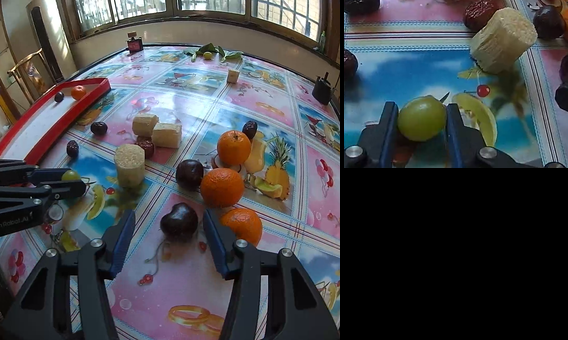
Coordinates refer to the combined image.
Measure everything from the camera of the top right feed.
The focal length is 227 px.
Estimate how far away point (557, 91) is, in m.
0.122
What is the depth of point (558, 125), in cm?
13.5
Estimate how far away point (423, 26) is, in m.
0.154
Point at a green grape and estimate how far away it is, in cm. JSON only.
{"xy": [422, 124], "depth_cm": 10.7}
